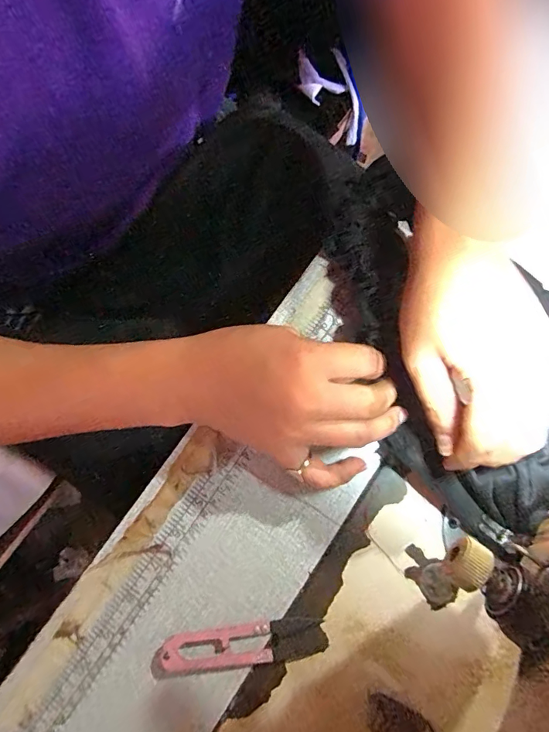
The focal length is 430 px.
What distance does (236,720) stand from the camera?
0.275 metres

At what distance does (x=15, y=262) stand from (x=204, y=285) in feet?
0.565

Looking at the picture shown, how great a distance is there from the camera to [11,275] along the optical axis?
0.401 metres

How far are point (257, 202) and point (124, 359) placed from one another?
0.732 ft

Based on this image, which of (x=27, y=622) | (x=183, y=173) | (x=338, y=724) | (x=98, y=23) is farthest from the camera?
(x=27, y=622)

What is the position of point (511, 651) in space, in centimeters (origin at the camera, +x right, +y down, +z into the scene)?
(15.3, 18.5, 28.0)

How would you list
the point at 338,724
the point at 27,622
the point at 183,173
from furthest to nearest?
the point at 27,622
the point at 183,173
the point at 338,724

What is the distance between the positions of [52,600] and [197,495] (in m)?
0.812

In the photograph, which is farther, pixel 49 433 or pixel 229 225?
pixel 229 225

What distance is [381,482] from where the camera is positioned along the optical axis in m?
0.306

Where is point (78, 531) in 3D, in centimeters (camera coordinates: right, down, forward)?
(-43.8, 37.0, 96.7)

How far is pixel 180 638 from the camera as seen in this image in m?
0.280

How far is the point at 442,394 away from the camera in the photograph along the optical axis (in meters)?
0.246

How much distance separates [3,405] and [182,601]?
175mm

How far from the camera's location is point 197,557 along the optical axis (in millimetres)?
296

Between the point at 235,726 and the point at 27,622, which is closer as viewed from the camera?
the point at 235,726

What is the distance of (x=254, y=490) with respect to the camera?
1.001 ft

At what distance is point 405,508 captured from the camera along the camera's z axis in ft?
0.991

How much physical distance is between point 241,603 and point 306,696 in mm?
69

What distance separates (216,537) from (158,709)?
10.8 cm

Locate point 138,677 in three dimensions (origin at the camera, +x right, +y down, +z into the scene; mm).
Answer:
(-88, 201, 280)

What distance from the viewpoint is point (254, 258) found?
423 millimetres

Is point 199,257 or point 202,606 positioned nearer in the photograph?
point 202,606
